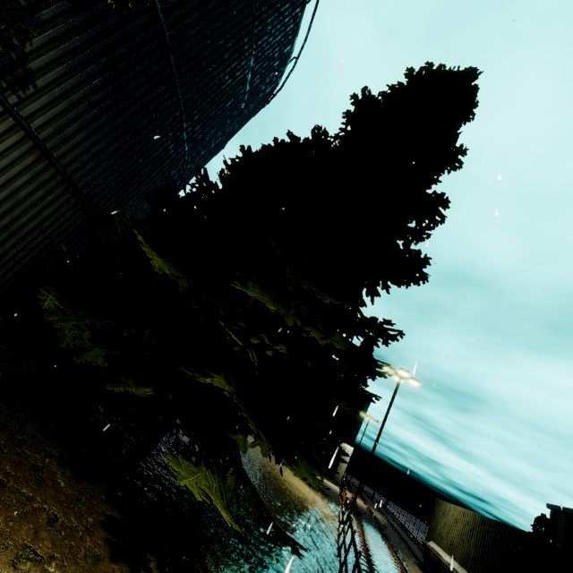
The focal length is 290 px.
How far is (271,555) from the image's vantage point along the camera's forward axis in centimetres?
601

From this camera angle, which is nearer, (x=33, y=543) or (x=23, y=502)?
(x=33, y=543)

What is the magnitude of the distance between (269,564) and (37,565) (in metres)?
4.55

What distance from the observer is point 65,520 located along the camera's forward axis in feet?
10.9

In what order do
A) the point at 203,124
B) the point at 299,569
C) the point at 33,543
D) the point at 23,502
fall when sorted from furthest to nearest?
the point at 203,124, the point at 299,569, the point at 23,502, the point at 33,543

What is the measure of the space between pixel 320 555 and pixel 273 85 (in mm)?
16703

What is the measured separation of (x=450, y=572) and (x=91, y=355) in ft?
64.4

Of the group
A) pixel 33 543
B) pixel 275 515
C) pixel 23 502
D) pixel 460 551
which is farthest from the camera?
pixel 460 551

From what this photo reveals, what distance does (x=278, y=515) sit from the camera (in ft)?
28.9

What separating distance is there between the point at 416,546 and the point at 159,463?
1322 inches

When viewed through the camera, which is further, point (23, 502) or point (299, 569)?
point (299, 569)

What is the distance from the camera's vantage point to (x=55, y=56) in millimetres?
4129

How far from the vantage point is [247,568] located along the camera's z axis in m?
4.99

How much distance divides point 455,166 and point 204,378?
10378mm

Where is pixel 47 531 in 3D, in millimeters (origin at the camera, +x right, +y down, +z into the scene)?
(-2547, 2614, 3059)

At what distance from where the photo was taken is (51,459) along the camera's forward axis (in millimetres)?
3975

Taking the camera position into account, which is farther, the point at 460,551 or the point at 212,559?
the point at 460,551

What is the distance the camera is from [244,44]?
7562 millimetres

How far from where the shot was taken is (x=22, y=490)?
128 inches

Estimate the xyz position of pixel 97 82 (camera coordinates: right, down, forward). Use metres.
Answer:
(-3.14, -3.37, 4.75)

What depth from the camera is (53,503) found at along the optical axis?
3396mm

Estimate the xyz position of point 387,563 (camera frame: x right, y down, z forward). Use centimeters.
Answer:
(494, 1359, 1405)

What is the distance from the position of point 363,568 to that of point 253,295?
41.4ft
